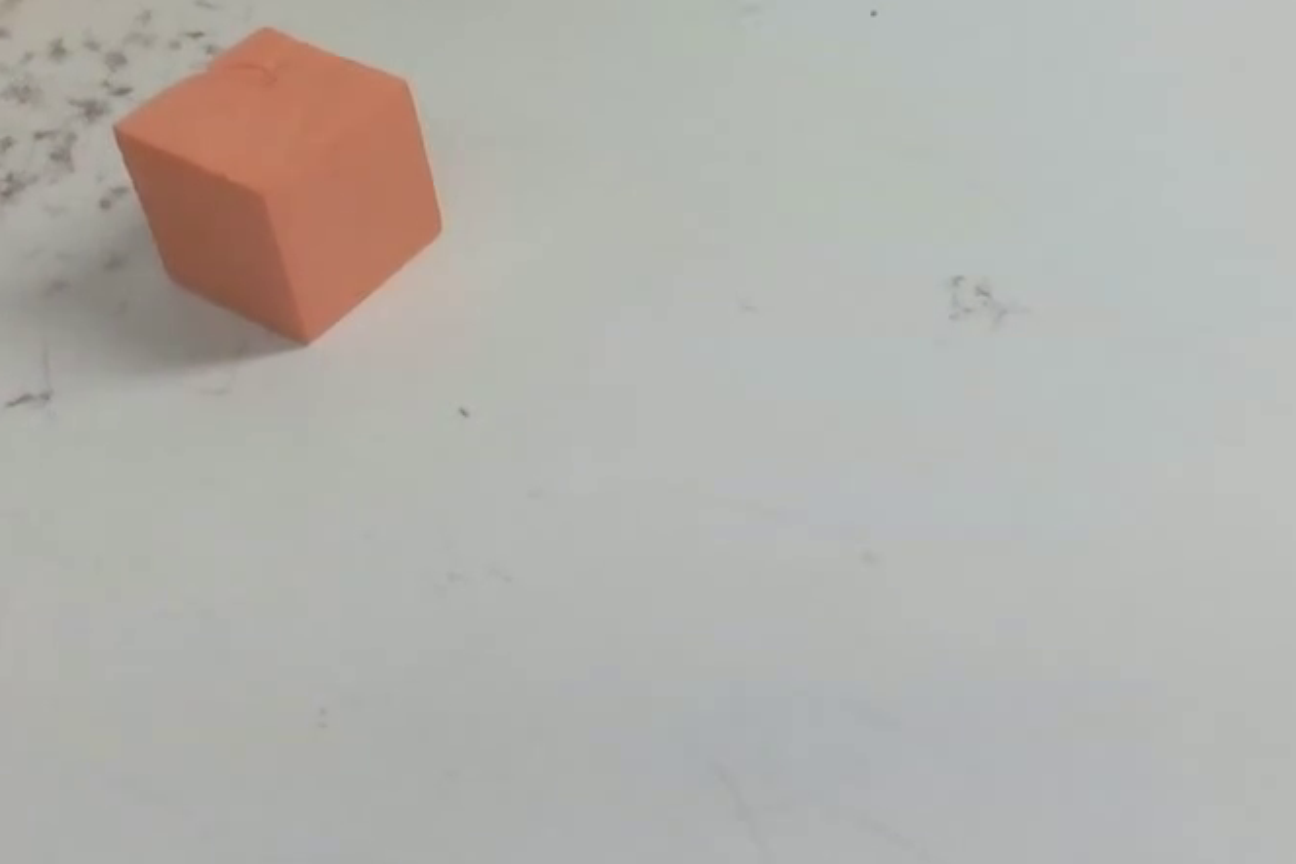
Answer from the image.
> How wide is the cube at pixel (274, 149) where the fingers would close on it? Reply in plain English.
The true width of the cube at pixel (274, 149) is 54 mm.
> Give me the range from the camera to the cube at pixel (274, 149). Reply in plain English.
In camera coordinates, the cube at pixel (274, 149) has a depth of 291 mm.
